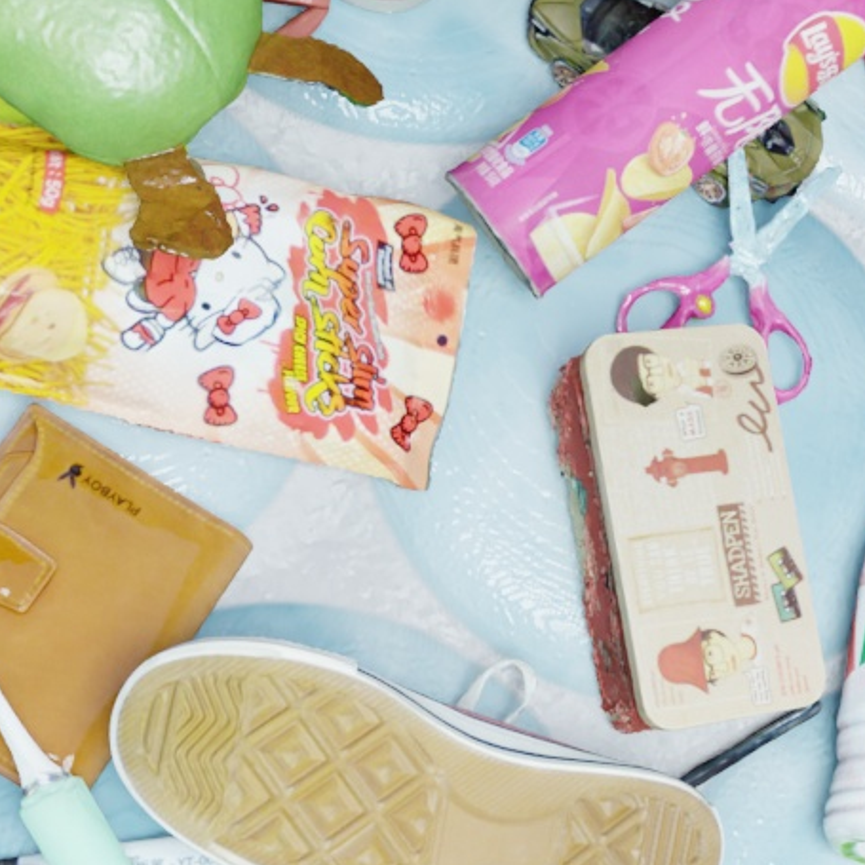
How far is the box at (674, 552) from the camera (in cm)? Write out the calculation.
Edge pixels: (650, 330), (720, 725)
Real size ≈ 17.5 cm
Apparent size = √((720 - 650)² + (725 - 330)²) = 401 px
Focal length ≈ 1740 px
Depth = focal length · real size / apparent size = 1740 · 17.5 / 401 = 75.9 cm
